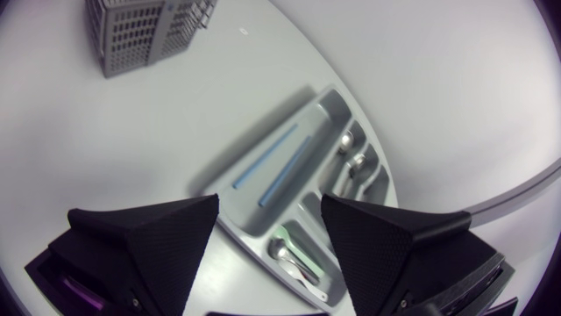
<question>Hey, which is nearer the camera, the organizer at (316, 132) or the spot at (361, 33)? Answer in a sentence.</question>
<answer>That would be the organizer at (316, 132).</answer>
<question>what depth is the spot at (289, 33) at
A rough figure will do. Tell me briefly.</question>
<answer>Roughly 51 cm from the viewpoint.</answer>
<question>Give me the depth of the spot at (168, 49). A rough figure will do. Answer in a sentence.</question>
<answer>It's 23 cm away.</answer>
<question>Which is further into the scene, the spot at (351, 36) or the spot at (229, 152)? Answer in a sentence.</question>
<answer>It's the spot at (351, 36).</answer>
<question>So how far away from us is the spot at (340, 11) in this picture? A rough figure will do. Tell me briefly.</question>
<answer>48 cm, roughly.</answer>
<question>Estimate the true distance between the spot at (361, 33) and the organizer at (316, 132). A rough figure will do. Tell me briefly.</question>
<answer>Looks like 37 cm.</answer>
<question>depth from camera for the spot at (209, 141)
A rough figure will do. Tell me briefly.</question>
<answer>25 cm, roughly.</answer>
